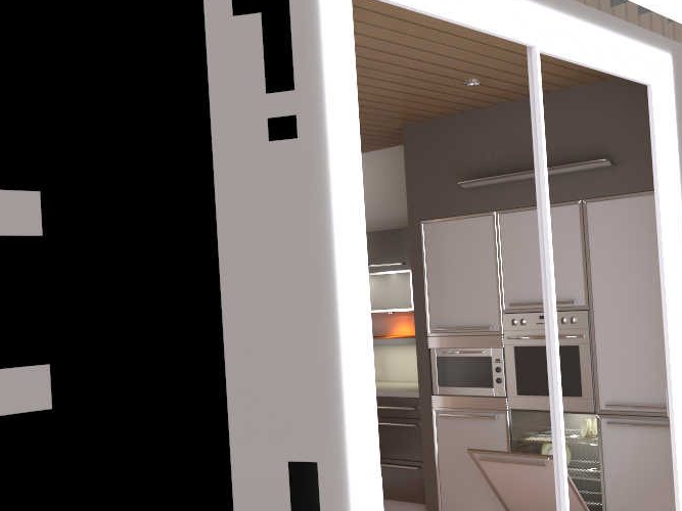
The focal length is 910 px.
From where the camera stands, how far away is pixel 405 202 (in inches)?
270

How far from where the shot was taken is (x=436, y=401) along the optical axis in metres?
5.90

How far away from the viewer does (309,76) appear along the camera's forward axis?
251cm

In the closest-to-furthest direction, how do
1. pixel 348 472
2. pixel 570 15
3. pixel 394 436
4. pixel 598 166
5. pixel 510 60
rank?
pixel 348 472
pixel 570 15
pixel 510 60
pixel 598 166
pixel 394 436

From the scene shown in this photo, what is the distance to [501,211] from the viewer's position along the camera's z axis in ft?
18.2

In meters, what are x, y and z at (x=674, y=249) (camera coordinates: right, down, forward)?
(1.57, -0.03, 4.21)

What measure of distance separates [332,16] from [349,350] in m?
0.95

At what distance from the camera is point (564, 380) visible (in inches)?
206

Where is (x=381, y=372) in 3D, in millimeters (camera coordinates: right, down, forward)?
(319, 912, 7032)

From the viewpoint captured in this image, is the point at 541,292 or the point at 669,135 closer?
the point at 669,135

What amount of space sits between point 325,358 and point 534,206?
3.19 metres

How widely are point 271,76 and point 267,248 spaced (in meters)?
0.46

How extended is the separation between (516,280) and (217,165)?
351cm

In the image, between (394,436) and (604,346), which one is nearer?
(604,346)

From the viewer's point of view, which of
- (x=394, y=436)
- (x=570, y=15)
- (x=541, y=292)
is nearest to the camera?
(x=570, y=15)

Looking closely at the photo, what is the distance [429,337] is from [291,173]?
3650 mm

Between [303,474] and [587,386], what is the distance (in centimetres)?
314

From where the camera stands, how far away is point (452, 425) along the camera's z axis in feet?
19.1

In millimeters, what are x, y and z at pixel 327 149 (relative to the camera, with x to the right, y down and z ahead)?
(-36, -295, 2544)

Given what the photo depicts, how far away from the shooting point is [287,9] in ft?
8.11

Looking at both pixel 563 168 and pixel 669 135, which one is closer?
pixel 669 135

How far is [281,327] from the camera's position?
237 cm

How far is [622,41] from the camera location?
391cm
